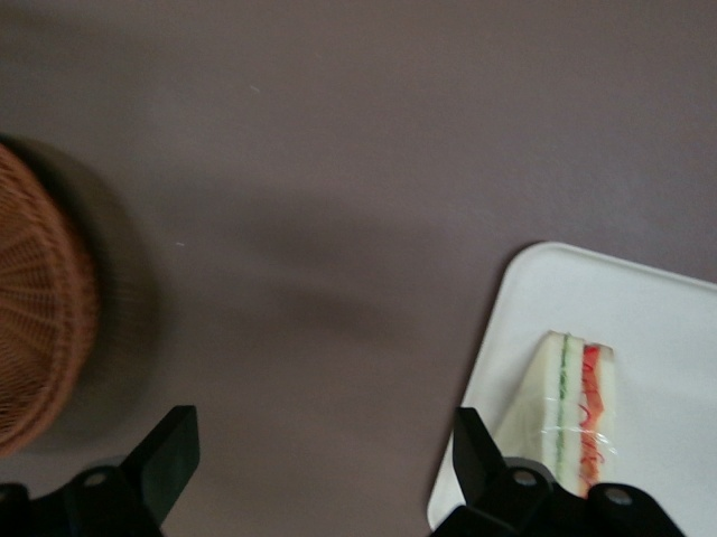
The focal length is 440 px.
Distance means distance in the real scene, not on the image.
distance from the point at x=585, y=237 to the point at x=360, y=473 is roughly 266 mm
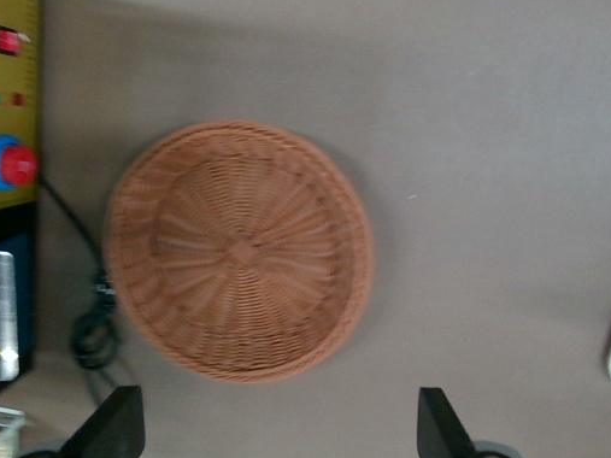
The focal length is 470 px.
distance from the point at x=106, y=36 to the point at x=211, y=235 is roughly 247 mm
